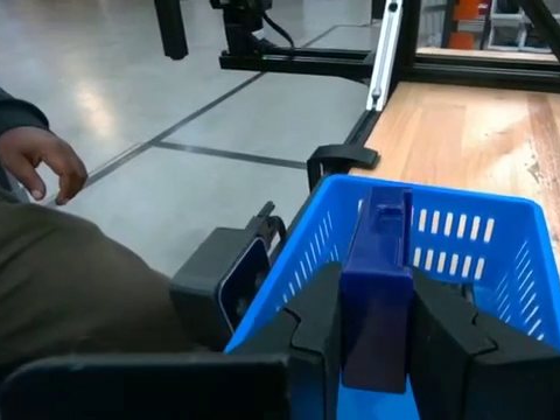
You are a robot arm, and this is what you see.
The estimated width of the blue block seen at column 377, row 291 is 1.6 cm.
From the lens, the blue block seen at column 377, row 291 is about 8.4 cm away.
